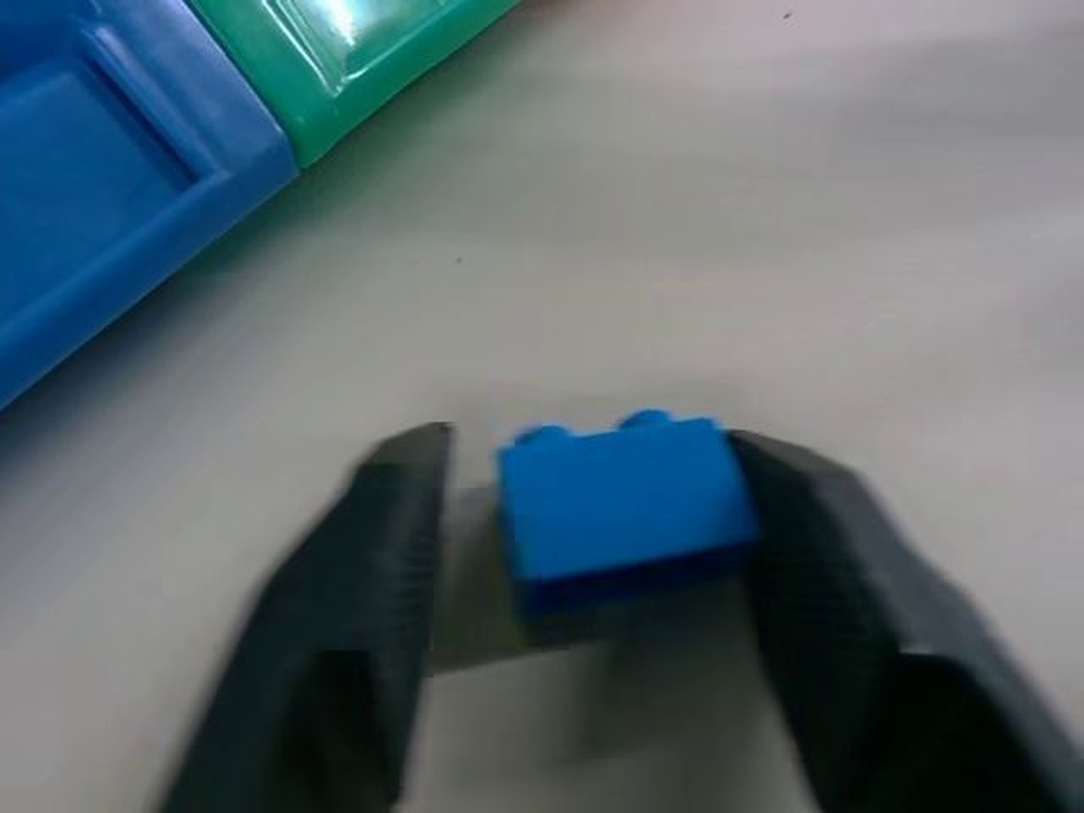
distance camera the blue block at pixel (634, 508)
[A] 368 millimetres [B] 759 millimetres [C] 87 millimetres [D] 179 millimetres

C

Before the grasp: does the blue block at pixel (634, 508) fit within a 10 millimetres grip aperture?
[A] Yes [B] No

B

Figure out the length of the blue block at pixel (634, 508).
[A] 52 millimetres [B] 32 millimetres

B

